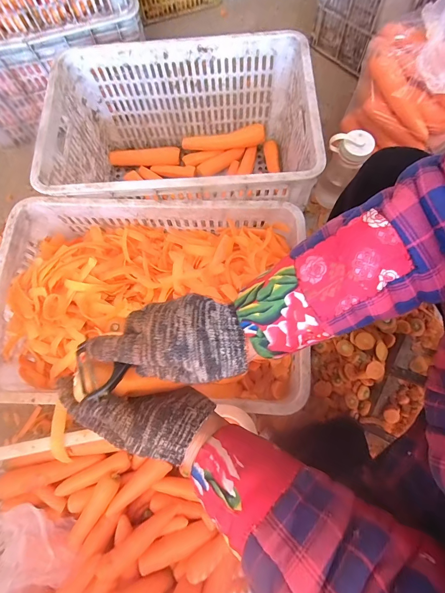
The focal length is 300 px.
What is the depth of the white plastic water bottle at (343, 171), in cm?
73.5
